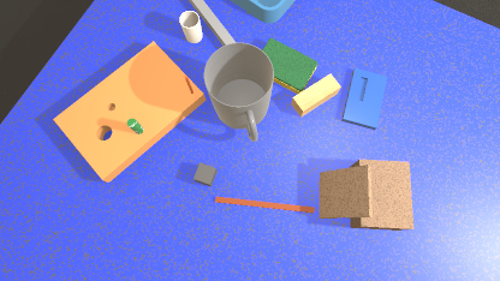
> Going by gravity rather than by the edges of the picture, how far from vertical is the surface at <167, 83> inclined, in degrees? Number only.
90
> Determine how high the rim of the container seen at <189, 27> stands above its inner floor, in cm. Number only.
5.0
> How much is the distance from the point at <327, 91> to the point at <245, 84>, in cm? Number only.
13.4
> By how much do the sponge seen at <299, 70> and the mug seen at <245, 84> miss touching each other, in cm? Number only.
1.5
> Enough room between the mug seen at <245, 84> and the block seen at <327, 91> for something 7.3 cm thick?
No.
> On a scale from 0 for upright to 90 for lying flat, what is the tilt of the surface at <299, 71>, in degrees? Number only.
90
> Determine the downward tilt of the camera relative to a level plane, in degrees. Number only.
76
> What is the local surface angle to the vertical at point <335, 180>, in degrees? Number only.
32
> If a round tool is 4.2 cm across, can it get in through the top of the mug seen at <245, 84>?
Yes.
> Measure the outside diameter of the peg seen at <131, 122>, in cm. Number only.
1.4
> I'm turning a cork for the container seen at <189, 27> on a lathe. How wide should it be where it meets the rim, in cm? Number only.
2.9
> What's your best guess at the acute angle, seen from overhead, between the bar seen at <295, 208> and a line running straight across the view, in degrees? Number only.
6
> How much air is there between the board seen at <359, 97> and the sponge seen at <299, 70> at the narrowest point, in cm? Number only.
6.0
